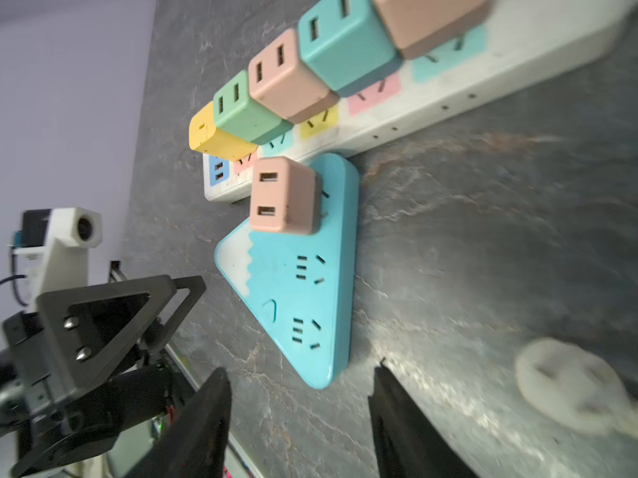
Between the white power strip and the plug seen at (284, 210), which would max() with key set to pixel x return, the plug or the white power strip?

The white power strip.

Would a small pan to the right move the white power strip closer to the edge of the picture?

No.

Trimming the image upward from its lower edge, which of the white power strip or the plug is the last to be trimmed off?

The white power strip.

